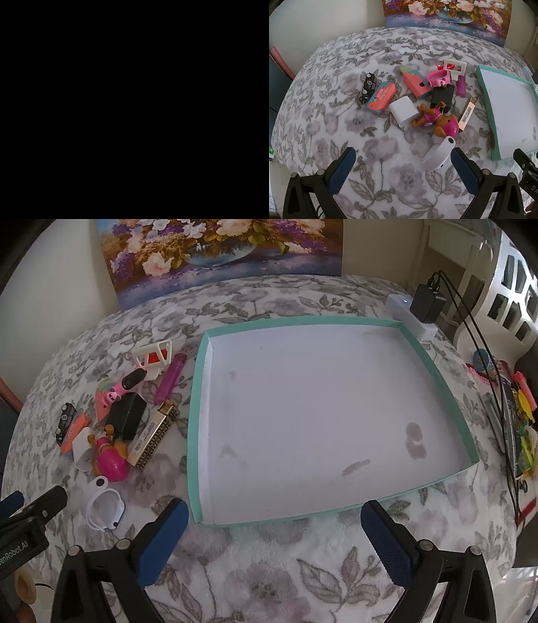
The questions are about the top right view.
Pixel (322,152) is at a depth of 0.195 m.
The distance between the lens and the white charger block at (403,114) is 0.190 m.
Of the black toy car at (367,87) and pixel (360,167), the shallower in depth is pixel (360,167).
